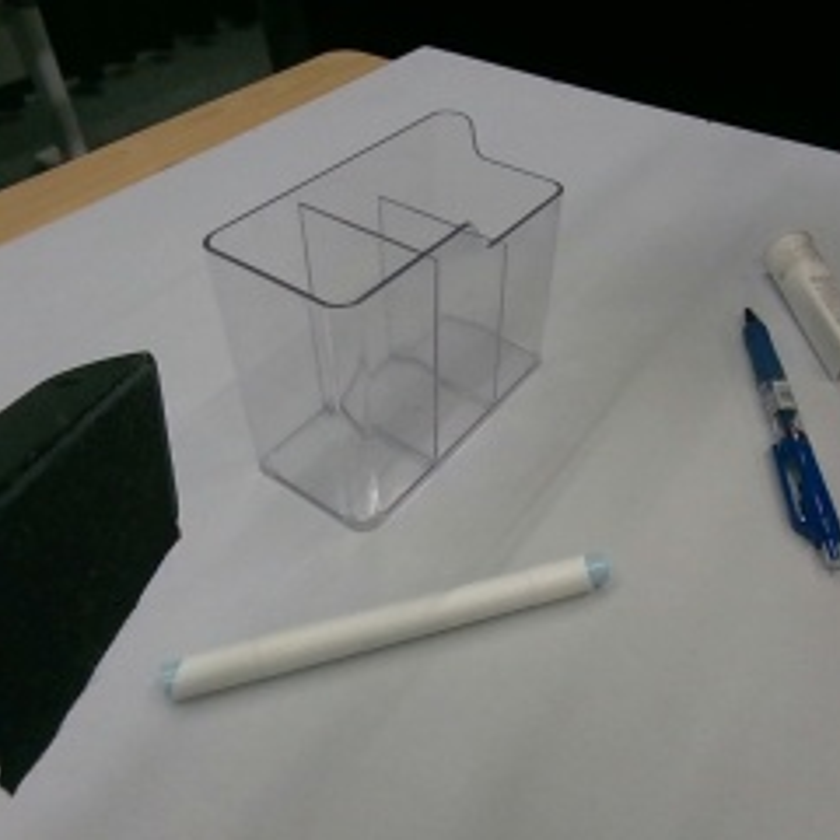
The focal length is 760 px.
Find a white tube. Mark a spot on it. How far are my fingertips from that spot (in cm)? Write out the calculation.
Where the fingertips would meet: pixel (527, 463), depth ≈ 11.2 cm
White tube: pixel (330, 638), depth ≈ 23.8 cm
Forward = object depth - fingertip depth = 23.8 - 11.2 = 12.6 cm
Right of the fingertips ≈ -5.0 cm
Down from the fingertips ≈ 6.3 cm
Distance = sqrt(forward^2 + right^2 + down^2) = sqrt(12.6^2 + (-5.0)^2 + 6.3^2) = 14.9 cm
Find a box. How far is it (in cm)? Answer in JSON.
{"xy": [411, 313], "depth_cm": 23.4}
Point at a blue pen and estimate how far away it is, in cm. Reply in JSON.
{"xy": [806, 491], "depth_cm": 28.3}
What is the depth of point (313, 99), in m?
0.60
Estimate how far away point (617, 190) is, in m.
0.47
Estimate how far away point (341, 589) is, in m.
0.26
